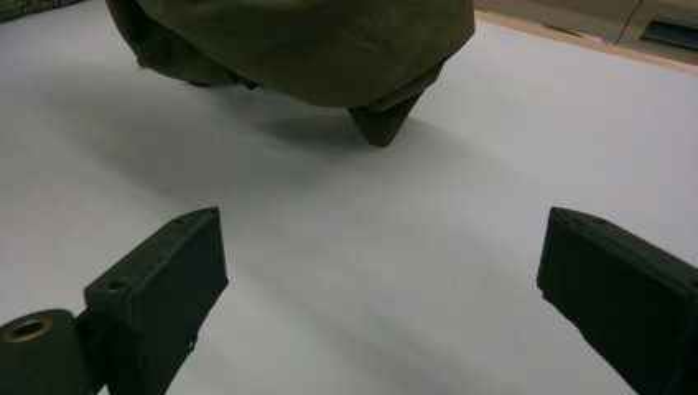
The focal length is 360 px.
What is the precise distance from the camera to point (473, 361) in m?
0.127

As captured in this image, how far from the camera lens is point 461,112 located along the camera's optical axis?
9.49 inches

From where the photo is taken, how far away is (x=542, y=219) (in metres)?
0.177

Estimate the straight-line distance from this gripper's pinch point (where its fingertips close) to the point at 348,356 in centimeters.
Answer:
5.2

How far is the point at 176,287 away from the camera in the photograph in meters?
0.066

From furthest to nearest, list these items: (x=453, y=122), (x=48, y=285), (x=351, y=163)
(x=453, y=122)
(x=351, y=163)
(x=48, y=285)

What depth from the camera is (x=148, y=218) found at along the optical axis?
16.3cm

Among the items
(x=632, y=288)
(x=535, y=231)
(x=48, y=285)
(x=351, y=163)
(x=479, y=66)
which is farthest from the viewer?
(x=479, y=66)

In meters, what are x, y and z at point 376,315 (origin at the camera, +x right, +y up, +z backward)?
(0.011, -0.045, -0.137)

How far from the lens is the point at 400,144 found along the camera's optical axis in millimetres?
213

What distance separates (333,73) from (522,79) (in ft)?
0.636

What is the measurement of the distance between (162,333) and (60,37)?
1.089 ft

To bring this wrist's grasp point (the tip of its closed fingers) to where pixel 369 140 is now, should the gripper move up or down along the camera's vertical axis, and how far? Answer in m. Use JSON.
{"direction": "up", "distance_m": 0.039}

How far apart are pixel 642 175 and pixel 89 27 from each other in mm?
420

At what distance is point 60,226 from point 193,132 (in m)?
0.081

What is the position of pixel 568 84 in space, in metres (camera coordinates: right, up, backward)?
(0.173, 0.088, -0.280)

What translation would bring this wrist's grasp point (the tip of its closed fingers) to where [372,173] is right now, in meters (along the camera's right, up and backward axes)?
(0.004, 0.019, -0.081)

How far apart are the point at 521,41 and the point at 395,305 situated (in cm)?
30.5

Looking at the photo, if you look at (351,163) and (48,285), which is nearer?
(48,285)

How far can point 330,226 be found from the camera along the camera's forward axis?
166 millimetres

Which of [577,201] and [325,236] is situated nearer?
[325,236]

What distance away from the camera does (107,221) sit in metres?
0.160

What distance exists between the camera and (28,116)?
0.210 m

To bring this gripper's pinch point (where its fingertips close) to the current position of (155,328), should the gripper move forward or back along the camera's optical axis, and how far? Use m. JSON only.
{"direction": "back", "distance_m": 0.053}

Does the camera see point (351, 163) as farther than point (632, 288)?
Yes

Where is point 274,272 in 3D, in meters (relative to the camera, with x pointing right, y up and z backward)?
(-0.030, -0.031, -0.147)

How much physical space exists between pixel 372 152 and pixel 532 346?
0.122 m
